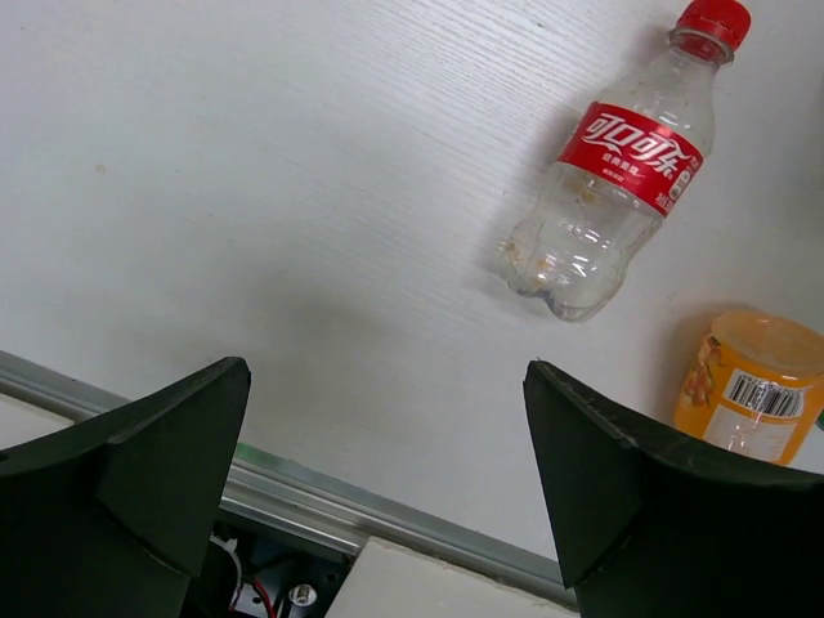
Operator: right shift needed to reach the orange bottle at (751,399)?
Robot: Yes.
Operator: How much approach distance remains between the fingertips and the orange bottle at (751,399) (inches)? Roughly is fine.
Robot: 2
